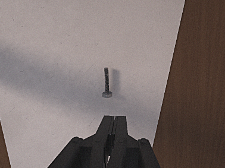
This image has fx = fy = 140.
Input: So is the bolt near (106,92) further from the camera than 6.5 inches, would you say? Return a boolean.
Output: true
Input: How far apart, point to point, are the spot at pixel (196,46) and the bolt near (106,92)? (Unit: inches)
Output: It's about 7.2 inches.
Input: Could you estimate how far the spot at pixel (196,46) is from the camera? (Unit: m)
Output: Estimated at 0.240 meters.
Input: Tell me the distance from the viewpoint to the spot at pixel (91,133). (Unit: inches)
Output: It's about 12.7 inches away.
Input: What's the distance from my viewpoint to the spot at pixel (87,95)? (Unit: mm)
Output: It's roughly 296 millimeters from the lens.
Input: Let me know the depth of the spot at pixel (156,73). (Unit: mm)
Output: I'd estimate 263 millimeters.
